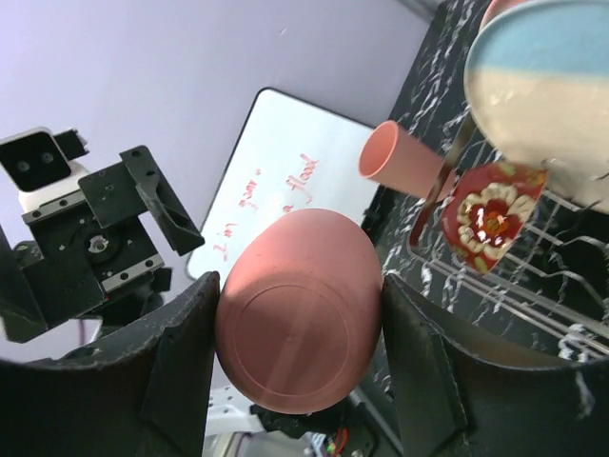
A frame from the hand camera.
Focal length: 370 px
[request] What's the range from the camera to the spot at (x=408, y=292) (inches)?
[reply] 5.0 in
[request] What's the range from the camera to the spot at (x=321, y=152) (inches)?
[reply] 28.1 in
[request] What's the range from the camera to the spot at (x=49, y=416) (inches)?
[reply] 2.7 in
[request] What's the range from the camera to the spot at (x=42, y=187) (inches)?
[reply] 11.4 in
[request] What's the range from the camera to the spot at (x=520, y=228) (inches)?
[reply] 12.1 in
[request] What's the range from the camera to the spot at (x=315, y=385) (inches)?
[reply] 4.8 in
